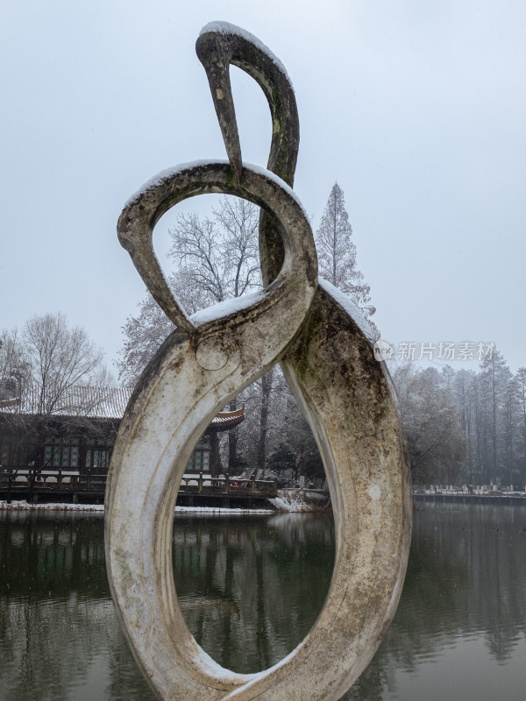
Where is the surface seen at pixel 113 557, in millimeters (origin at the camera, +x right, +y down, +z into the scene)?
(-678, 941, 2832)

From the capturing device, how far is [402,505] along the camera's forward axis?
2914 mm

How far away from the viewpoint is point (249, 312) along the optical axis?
3027 millimetres

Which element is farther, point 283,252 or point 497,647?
point 497,647

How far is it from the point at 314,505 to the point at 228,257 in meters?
10.4

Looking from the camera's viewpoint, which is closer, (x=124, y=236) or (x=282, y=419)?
(x=124, y=236)

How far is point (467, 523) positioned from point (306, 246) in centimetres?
1938

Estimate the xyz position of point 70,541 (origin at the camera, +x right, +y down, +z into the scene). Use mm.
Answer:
(-3843, 3808, 12461)

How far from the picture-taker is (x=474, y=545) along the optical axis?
1426 centimetres

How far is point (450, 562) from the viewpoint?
37.9ft

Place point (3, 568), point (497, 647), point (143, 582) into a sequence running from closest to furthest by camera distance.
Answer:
point (143, 582), point (497, 647), point (3, 568)

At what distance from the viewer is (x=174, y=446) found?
296 cm

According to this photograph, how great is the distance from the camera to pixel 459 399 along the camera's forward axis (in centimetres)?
5138

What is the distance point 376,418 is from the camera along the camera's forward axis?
2.99 meters

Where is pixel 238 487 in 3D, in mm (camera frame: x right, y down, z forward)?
(-849, 4663, 21203)

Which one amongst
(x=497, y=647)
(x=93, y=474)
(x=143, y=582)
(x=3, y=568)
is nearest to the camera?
(x=143, y=582)

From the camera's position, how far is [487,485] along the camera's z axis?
44.4m

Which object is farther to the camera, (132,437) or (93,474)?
(93,474)

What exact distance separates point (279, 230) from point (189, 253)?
23.0 metres

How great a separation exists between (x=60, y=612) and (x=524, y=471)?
140ft

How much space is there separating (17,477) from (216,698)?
20285mm

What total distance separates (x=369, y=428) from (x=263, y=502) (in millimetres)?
19389

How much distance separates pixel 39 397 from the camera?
22688 mm
